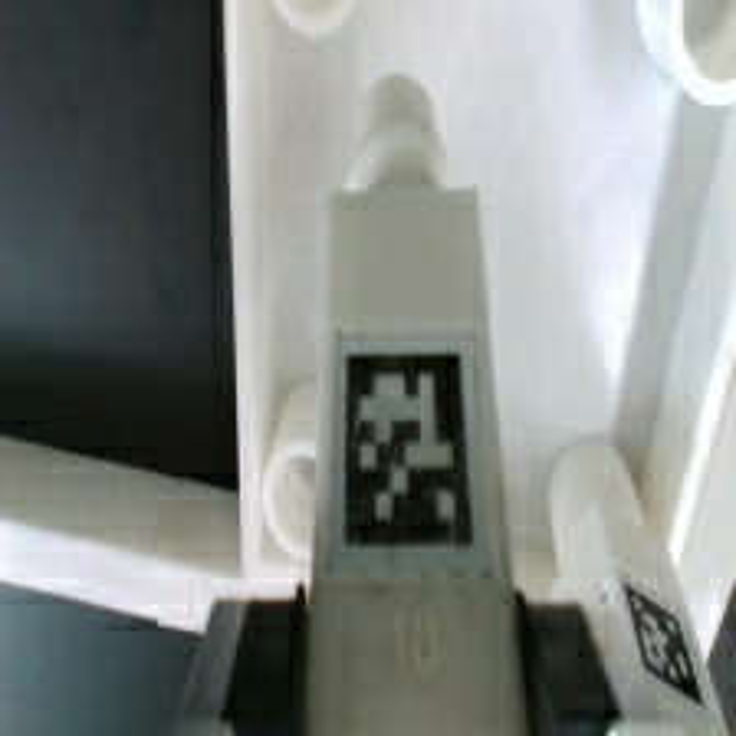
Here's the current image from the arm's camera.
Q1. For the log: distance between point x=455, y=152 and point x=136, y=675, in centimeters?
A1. Somewhere around 23 cm.

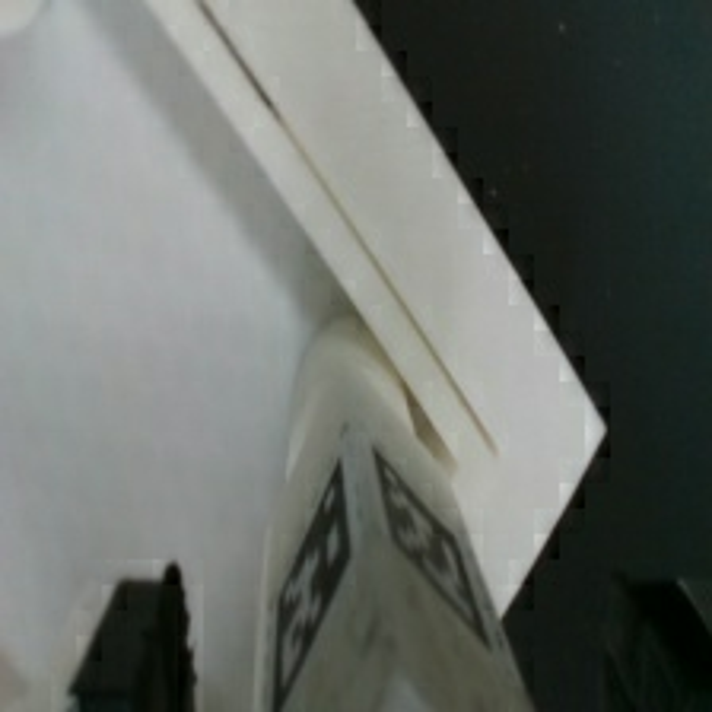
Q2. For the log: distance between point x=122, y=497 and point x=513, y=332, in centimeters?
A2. Somewhere around 11 cm.

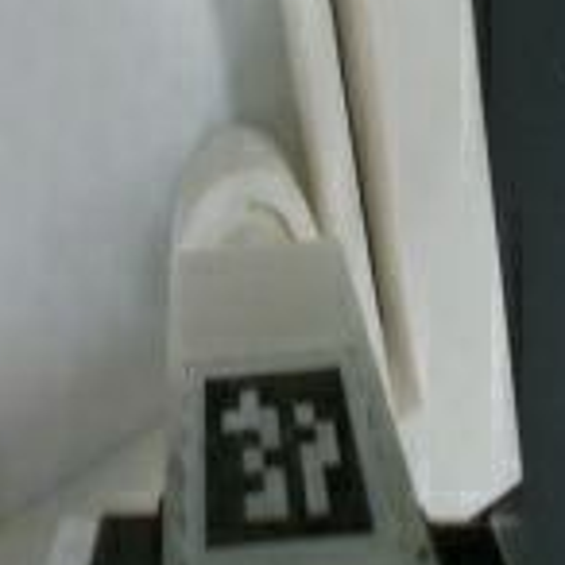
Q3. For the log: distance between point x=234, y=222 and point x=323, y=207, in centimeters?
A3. Somewhere around 2 cm.

